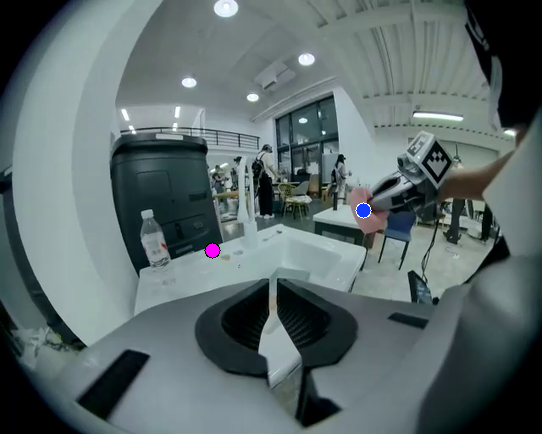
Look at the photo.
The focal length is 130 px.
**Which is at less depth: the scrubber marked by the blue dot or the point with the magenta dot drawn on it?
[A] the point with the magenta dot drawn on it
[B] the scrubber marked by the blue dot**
[B]

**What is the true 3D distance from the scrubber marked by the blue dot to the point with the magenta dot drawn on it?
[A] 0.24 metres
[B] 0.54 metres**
[B]

